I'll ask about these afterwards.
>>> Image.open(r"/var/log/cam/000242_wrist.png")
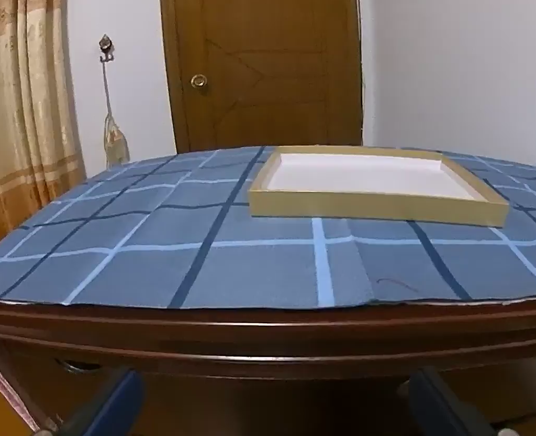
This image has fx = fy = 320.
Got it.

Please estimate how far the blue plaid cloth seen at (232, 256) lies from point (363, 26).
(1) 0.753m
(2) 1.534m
(2)
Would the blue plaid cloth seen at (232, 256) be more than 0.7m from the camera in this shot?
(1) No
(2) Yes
(1)
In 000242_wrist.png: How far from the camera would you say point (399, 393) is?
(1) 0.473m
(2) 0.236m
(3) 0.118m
(2)
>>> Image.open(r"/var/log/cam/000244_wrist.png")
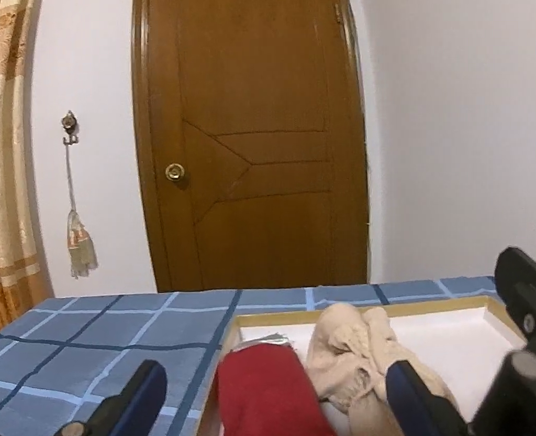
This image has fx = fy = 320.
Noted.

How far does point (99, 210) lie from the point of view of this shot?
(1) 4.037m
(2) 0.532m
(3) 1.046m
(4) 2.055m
(3)
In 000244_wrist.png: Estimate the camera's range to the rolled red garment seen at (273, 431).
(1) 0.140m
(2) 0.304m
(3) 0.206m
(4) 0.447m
(1)
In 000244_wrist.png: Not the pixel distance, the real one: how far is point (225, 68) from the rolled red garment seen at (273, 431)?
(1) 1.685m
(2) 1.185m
(2)
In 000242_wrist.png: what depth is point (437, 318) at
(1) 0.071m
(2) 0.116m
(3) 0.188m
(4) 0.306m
(3)
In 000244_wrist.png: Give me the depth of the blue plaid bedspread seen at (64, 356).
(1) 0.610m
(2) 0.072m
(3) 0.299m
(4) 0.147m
(3)
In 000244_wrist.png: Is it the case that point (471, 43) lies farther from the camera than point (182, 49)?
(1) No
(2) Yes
(1)
